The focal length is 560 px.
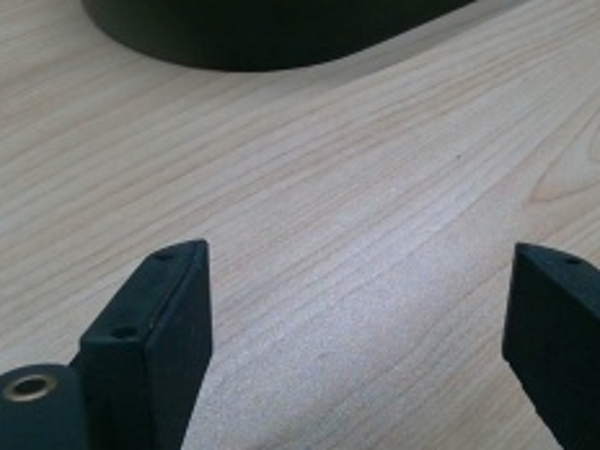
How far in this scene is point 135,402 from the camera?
70 mm

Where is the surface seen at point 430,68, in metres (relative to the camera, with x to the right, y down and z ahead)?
(0.050, -0.060, 0.217)

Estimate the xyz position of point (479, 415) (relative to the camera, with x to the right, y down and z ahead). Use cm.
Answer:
(4.1, 4.4, 12.6)

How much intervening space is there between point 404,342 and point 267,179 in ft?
0.220

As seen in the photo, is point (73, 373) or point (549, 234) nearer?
point (73, 373)

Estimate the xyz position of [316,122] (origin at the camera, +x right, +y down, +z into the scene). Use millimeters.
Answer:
(6, -35, 193)

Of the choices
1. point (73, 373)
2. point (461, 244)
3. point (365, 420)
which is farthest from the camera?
point (461, 244)

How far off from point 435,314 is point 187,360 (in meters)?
0.079

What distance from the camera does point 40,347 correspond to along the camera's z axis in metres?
0.135

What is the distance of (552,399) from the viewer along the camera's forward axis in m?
0.084

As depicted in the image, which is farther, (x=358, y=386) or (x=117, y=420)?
(x=358, y=386)

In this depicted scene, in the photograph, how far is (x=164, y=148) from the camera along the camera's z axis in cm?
18.3

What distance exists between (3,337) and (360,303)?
89mm

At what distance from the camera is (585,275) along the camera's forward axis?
0.083 meters

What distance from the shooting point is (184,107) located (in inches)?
7.75

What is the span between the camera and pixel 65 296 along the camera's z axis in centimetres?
14.5

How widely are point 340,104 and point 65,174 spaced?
0.308 feet

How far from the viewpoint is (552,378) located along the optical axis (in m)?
0.084

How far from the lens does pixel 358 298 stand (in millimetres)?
147

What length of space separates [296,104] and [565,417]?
5.68 inches

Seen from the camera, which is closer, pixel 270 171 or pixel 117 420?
pixel 117 420

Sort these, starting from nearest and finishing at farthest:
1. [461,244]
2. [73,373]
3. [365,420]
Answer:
[73,373] < [365,420] < [461,244]

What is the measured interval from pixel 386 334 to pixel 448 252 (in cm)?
3.3
